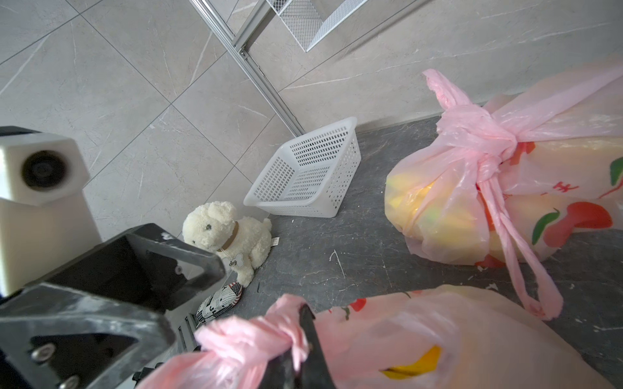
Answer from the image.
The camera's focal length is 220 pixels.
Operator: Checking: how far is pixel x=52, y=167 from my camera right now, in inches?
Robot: 4.9 in
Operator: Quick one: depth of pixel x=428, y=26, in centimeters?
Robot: 42.0 cm
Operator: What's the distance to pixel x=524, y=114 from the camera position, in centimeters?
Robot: 20.2 cm
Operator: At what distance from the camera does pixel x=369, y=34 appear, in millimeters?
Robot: 490 mm
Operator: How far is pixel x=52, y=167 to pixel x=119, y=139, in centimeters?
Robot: 57.0 cm
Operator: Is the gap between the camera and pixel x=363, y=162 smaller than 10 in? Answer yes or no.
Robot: no
